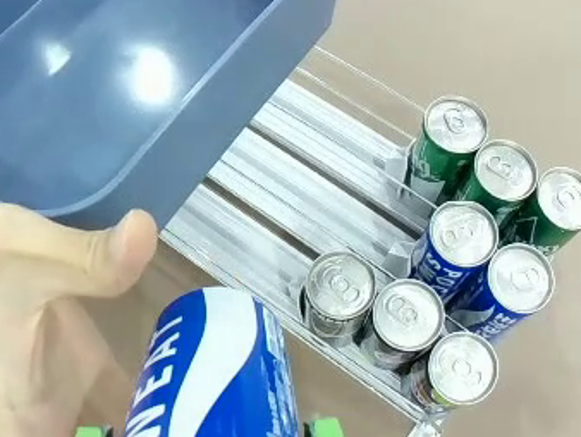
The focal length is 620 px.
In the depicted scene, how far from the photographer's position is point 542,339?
0.552 metres

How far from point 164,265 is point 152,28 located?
25.1cm

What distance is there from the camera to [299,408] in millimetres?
531

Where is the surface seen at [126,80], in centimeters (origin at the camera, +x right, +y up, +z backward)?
(-10.4, 9.0, -38.3)

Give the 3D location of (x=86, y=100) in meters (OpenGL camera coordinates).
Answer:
(-0.127, 0.076, -0.374)

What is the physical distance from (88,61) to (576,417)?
0.516 m

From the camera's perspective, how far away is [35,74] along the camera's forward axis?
377 mm

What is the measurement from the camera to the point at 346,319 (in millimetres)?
438

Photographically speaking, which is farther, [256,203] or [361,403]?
[256,203]

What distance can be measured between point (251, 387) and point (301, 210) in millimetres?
452

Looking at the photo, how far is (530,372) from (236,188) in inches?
13.10

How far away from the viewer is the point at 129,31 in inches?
15.74

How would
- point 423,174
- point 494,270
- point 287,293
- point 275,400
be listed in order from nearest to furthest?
point 275,400, point 494,270, point 423,174, point 287,293

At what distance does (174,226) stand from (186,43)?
0.231 m

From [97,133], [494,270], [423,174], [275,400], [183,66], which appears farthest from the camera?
[423,174]

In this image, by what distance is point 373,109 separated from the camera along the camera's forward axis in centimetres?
64.3

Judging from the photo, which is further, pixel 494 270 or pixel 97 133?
pixel 494 270

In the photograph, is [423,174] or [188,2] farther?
[423,174]

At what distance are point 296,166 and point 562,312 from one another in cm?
30.0

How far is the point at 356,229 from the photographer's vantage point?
587 mm

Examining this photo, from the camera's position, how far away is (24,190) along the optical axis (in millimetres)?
346

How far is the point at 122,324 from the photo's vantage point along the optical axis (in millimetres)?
557

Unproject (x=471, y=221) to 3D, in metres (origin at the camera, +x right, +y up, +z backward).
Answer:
(0.134, -0.001, -0.445)
